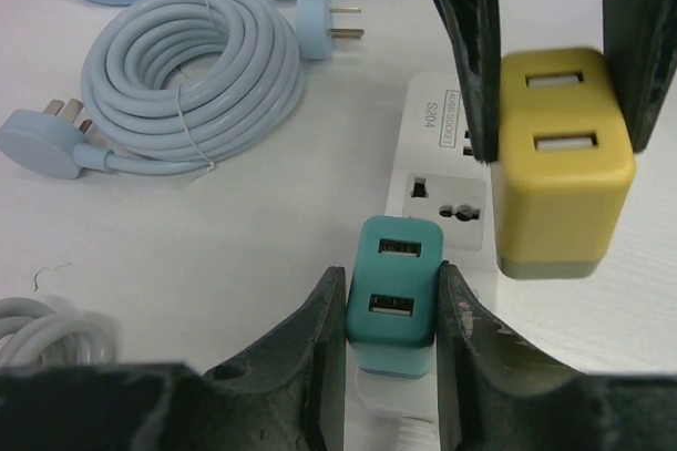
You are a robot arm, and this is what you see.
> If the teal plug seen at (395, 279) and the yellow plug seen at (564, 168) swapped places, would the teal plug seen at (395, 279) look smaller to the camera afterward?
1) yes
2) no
2
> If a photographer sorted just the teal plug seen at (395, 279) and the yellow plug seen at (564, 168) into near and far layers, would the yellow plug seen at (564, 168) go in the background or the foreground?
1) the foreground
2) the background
1
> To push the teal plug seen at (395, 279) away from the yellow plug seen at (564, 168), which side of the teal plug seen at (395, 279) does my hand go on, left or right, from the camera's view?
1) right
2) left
1
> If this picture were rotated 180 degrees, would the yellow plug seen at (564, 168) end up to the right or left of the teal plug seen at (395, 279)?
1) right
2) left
2
